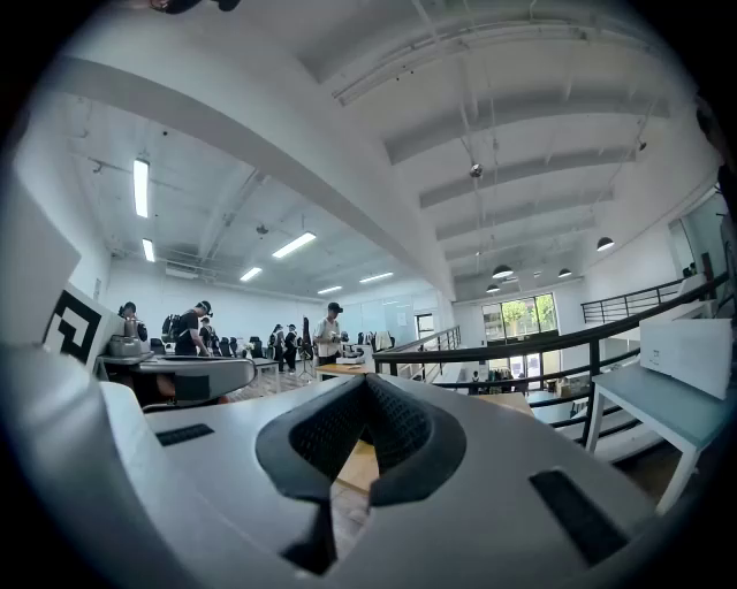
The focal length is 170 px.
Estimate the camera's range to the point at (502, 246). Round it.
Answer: The point at (502, 246) sits about 470 cm away.
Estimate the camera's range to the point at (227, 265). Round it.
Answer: The point at (227, 265) sits about 492 cm away.
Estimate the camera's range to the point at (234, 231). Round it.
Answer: The point at (234, 231) sits about 358 cm away.
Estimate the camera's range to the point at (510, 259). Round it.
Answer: The point at (510, 259) sits about 548 cm away.
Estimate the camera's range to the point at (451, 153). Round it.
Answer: The point at (451, 153) sits about 229 cm away.
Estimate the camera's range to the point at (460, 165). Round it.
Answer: The point at (460, 165) sits about 252 cm away.
